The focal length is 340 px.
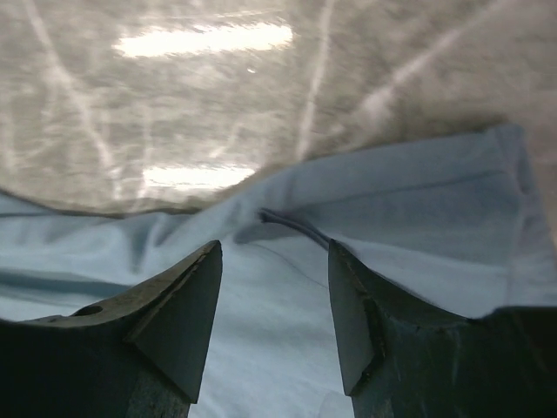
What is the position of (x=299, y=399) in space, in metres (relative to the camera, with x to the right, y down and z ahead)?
(0.010, 0.132, 0.233)

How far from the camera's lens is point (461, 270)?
0.157m

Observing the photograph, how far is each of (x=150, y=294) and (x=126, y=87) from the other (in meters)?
0.118

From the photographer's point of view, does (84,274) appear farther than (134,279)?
Yes

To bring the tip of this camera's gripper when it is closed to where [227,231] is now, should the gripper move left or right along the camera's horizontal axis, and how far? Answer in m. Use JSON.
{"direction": "left", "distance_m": 0.023}

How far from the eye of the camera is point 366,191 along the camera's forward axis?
0.147 m

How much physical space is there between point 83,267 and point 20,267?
0.165 feet

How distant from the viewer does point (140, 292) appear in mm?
90

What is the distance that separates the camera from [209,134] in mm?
165

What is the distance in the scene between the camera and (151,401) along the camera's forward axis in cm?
7.6

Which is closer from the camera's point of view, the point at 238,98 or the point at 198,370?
the point at 198,370

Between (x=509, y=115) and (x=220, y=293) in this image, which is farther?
(x=220, y=293)

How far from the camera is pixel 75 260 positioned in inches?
7.86

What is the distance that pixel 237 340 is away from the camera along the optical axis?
7.82 inches

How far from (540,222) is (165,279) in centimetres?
15.6

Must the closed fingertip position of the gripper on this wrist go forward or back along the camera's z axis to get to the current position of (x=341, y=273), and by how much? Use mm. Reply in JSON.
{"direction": "back", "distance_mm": 40}

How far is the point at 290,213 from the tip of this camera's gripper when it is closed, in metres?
0.021

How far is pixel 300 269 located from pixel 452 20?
0.125 metres

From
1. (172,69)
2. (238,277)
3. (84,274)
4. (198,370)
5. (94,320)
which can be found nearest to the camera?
(94,320)

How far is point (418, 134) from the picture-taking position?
0.473 ft

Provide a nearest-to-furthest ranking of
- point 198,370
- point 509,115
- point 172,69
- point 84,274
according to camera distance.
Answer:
point 198,370 < point 509,115 < point 172,69 < point 84,274

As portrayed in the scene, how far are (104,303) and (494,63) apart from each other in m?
0.152

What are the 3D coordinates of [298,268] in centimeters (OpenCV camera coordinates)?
(0.7, 3.1, 17.5)

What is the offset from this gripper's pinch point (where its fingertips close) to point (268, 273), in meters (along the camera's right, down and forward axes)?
(-0.004, 0.016, 0.028)

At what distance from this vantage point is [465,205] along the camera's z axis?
0.459 ft

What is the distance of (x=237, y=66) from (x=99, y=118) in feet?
0.263

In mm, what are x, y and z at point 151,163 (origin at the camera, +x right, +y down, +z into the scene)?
(-70, -23, 179)
